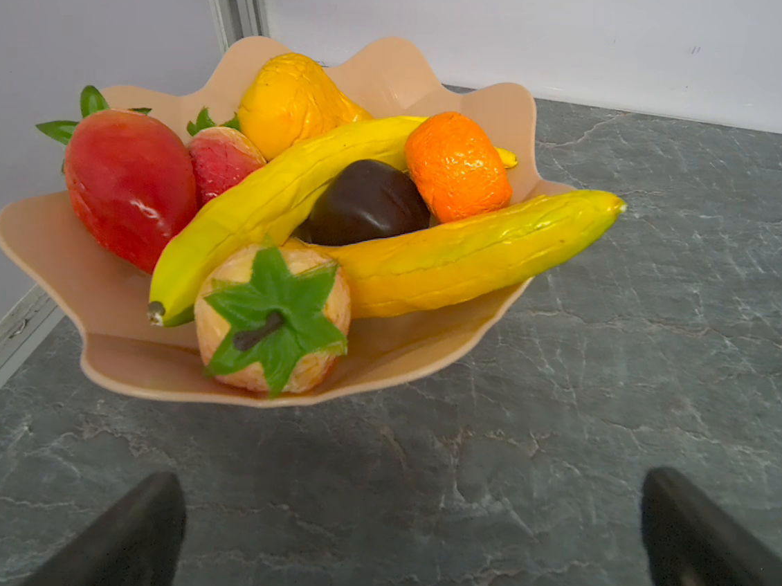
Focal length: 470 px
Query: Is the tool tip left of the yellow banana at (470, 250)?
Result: Yes
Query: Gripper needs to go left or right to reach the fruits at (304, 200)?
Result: left
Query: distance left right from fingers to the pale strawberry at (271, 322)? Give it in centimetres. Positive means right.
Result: -3.6
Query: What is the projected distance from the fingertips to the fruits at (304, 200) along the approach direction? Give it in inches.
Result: 5.7
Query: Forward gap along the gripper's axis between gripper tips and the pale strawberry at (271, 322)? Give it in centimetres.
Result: 4.5
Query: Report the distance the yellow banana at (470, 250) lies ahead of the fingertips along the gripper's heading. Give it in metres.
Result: 0.089
